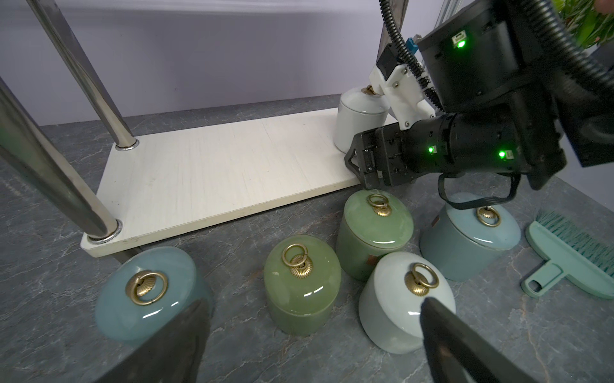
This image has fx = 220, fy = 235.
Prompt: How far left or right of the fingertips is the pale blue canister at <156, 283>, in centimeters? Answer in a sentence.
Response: The sideways correction needed to align the end effector with the pale blue canister at <156, 283> is 12.9 centimeters to the left.

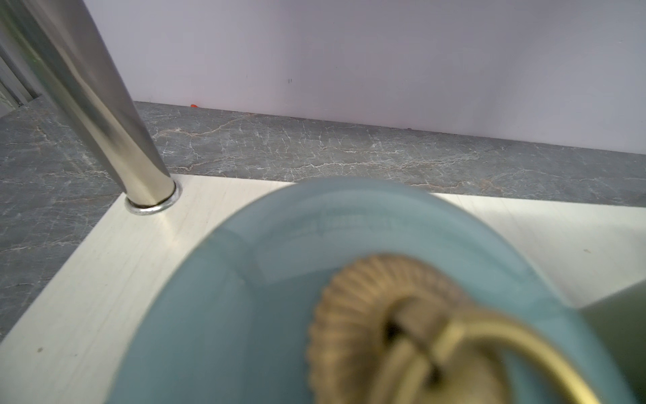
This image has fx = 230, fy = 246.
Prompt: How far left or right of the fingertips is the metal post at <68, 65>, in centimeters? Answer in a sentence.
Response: The sideways correction needed to align the end effector with the metal post at <68, 65> is 9.9 centimeters to the left.

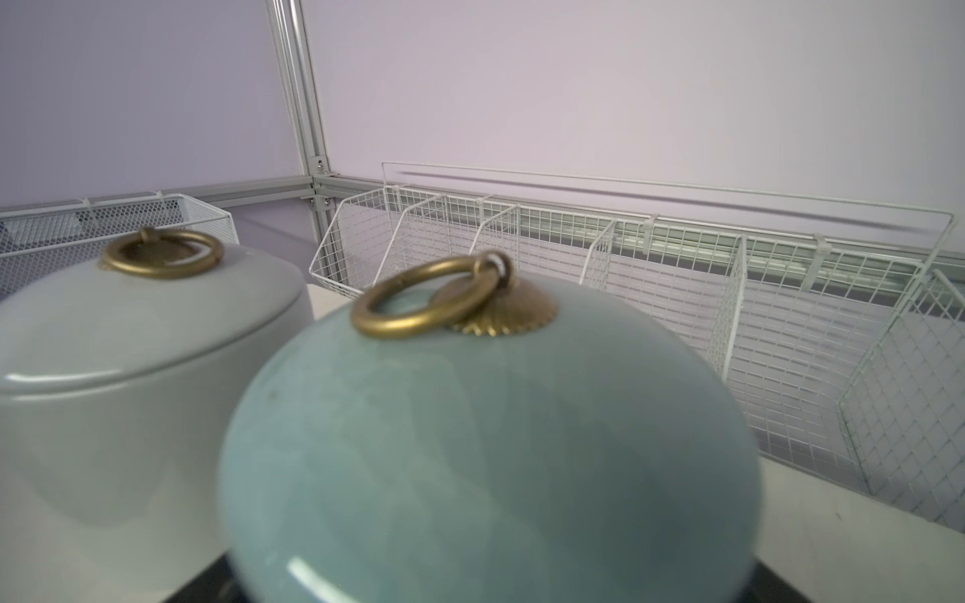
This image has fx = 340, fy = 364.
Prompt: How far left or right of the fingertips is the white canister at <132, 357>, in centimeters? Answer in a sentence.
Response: The sideways correction needed to align the end effector with the white canister at <132, 357> is 7.9 centimeters to the left.

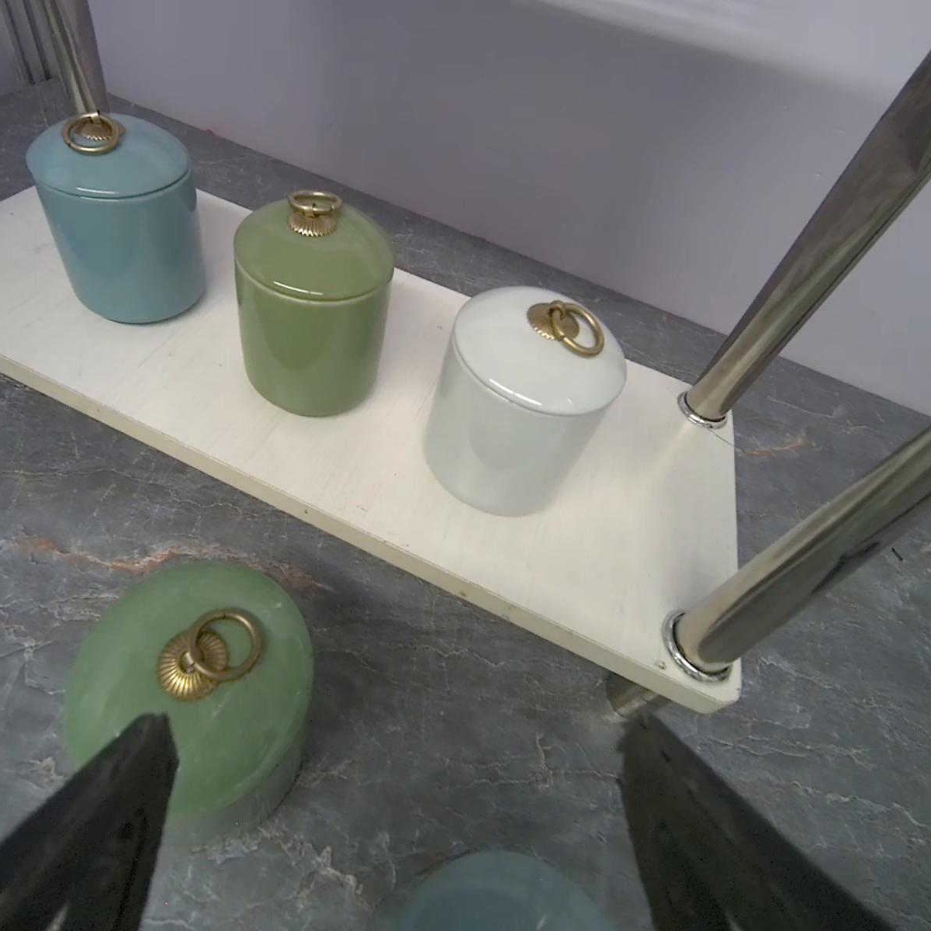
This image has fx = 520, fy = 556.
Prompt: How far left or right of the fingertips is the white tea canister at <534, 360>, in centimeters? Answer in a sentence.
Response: The sideways correction needed to align the end effector with the white tea canister at <534, 360> is 5.5 centimeters to the right.

